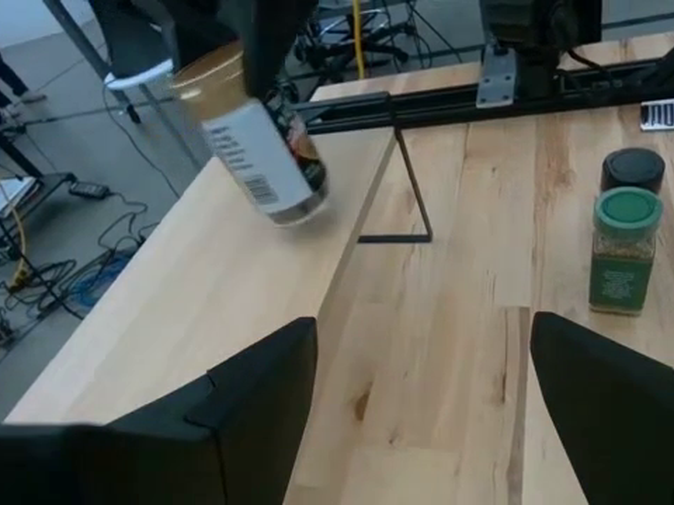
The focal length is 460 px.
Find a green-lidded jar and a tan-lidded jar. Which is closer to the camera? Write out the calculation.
Green-lidded jar: at (628, 205), depth ~ 32.5 cm
Tan-lidded jar: at (256, 138), depth ~ 27.0 cm
Comparison: 27.0 < 32.5
Closer to the camera: tan-lidded jar
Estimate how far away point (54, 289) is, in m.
2.05
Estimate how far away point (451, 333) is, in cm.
42.0
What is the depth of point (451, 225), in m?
0.52
